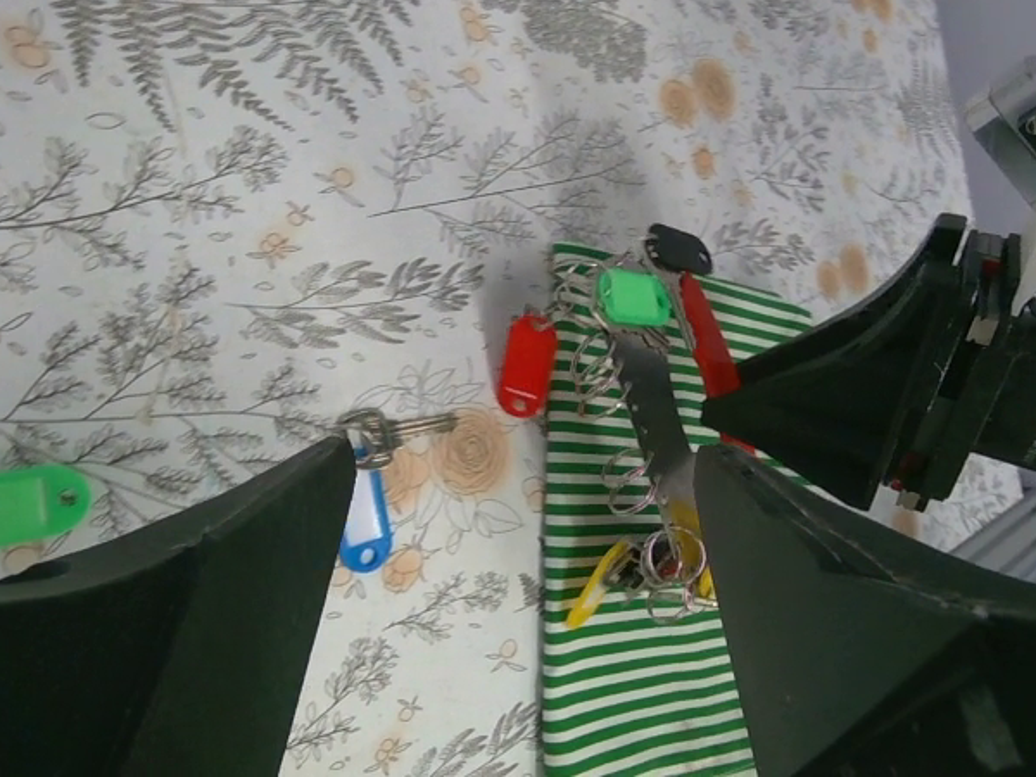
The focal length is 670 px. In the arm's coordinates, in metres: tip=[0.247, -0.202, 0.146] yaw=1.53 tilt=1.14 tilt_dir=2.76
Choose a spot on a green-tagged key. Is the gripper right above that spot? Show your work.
Green-tagged key: at (37, 501)
Where the gripper would land: (313, 462)
Offset right in the image ≈ -0.086 m
Offset up in the image ≈ -0.013 m
Image right, in the arm's axes = (cos(yaw), sin(yaw)) = (cos(1.53), sin(1.53)) = (0.041, 0.999)
Image up, in the arm's axes = (-sin(yaw), cos(yaw)) = (-0.999, 0.041)
Move = offset right × image right + offset up × image up = -0.086 × (0.041, 0.999) + (-0.013) × (-0.999, 0.041) = (0.009, -0.086) m
Target = tip + move = (0.247, -0.202) + (0.009, -0.086) = (0.256, -0.288) m
Distance to move = √(0.009² + (-0.086)²) = 0.086 m
Lined up (within 0.02 m)? 0.086 ≥ 0.02, so no
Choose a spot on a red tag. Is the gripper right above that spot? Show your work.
Red tag: at (530, 341)
Where the gripper would land: (313, 462)
Offset right in the image ≈ 0.092 m
Offset up in the image ≈ 0.056 m
Image right, in the arm's axes = (cos(yaw), sin(yaw)) = (cos(1.53), sin(1.53)) = (0.041, 0.999)
Image up, in the arm's axes = (-sin(yaw), cos(yaw)) = (-0.999, 0.041)
Move = offset right × image right + offset up × image up = 0.092 × (0.041, 0.999) + 0.056 × (-0.999, 0.041) = (-0.052, 0.094) m
Target = tip + move = (0.247, -0.202) + (-0.052, 0.094) = (0.195, -0.108) m
Distance to move = √((-0.052)² + 0.094²) = 0.107 m
Lined up (within 0.02 m)? 0.107 ≥ 0.02, so no
